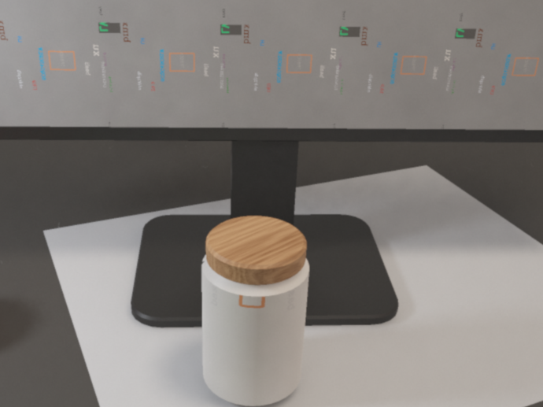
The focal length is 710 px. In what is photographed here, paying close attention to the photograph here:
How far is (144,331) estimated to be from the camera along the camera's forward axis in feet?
1.80

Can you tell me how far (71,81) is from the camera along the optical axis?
1.758ft

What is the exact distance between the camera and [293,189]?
1.984 feet

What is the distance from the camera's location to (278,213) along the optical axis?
0.61m

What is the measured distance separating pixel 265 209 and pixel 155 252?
0.357ft

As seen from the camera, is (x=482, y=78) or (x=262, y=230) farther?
(x=482, y=78)

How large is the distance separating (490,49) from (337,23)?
4.79 inches

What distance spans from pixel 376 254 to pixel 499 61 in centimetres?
19.9

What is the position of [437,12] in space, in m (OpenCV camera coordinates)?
(0.124, -0.143, 0.532)

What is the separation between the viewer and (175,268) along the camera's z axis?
61.1 cm

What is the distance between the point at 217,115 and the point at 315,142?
351 mm

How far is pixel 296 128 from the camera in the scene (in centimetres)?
56.8

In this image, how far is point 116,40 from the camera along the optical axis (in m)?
0.52

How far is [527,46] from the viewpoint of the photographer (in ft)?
1.80

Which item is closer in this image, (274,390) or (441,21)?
(274,390)

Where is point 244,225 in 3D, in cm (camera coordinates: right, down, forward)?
(-1.8, 1.5, 46.8)

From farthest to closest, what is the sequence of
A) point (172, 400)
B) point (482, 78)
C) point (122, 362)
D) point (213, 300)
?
point (482, 78), point (122, 362), point (172, 400), point (213, 300)
